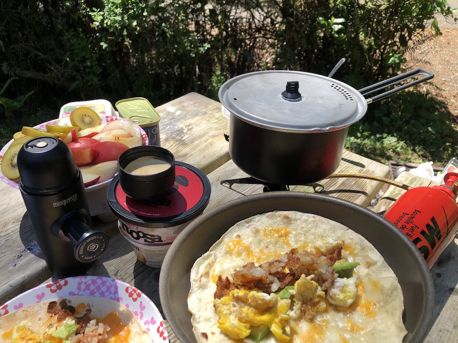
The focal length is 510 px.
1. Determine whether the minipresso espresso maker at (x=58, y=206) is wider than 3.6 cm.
yes
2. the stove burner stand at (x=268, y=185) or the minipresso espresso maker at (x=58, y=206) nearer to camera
minipresso espresso maker
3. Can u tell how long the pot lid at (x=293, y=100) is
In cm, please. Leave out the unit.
19.5
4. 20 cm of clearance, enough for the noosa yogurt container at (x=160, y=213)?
yes
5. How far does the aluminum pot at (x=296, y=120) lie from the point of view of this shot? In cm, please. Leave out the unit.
63.3
